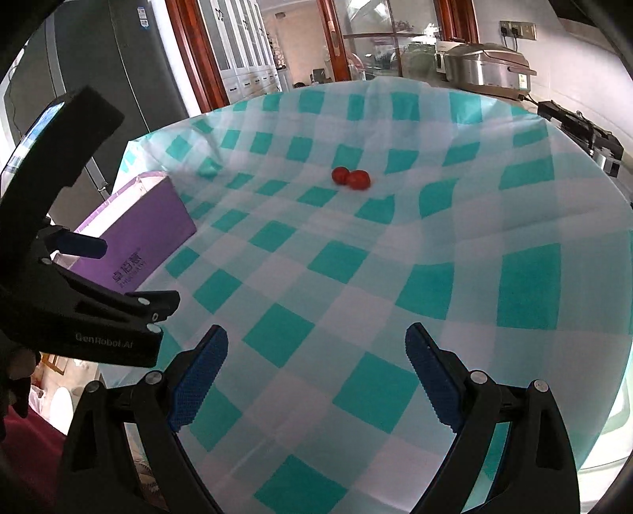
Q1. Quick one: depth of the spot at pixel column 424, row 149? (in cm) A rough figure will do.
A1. 36 cm

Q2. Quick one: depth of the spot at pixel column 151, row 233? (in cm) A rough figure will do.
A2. 34 cm

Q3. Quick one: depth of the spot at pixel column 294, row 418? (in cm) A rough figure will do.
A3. 18 cm

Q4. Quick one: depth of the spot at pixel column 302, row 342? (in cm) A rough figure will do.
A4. 23 cm

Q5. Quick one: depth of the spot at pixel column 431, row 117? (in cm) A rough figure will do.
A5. 33 cm

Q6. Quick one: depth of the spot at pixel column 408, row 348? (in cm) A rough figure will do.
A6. 11 cm

